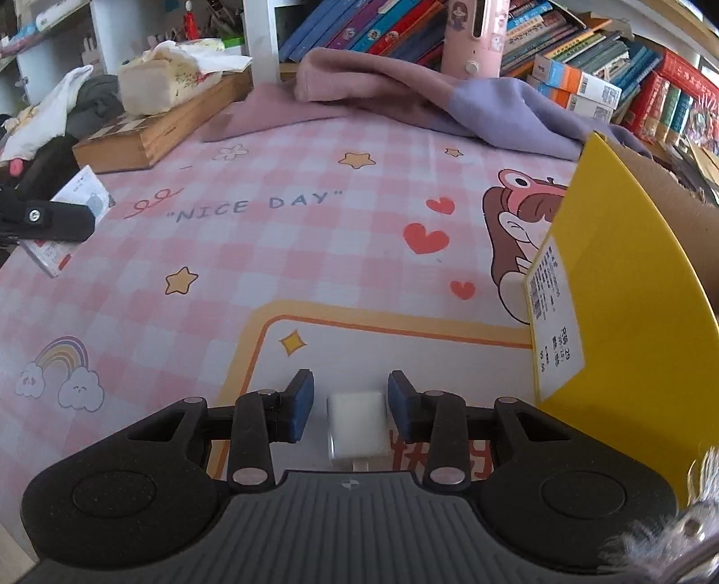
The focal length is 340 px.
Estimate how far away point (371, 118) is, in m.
0.377
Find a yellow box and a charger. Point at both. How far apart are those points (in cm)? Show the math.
Yellow box: pixel (629, 315), depth ≈ 9.1 cm
Charger: pixel (357, 427), depth ≈ 12.7 cm
Difference in the image plane ≈ 11.0 cm
Depth difference = 12.7 - 9.1 = 3.6 cm
Straight-line distance = √(difference in the image plane² + depth difference²) = √(11.0² + 3.6²) = 11.6 cm
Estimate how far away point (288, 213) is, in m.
0.255
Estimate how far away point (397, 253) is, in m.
0.228
